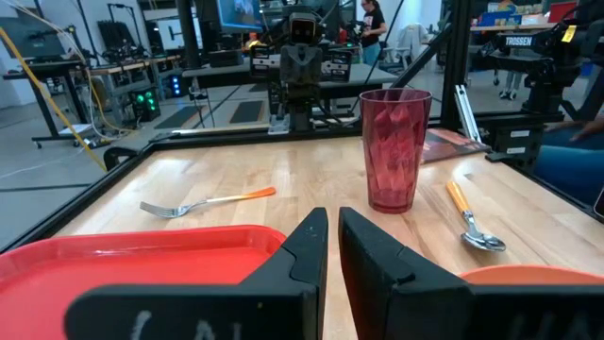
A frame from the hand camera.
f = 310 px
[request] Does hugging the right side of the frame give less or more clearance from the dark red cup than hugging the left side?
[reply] less
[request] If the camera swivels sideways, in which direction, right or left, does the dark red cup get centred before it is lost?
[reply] right
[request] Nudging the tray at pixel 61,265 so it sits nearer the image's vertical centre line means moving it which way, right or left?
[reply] right
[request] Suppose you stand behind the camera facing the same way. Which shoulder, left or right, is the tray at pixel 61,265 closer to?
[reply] left
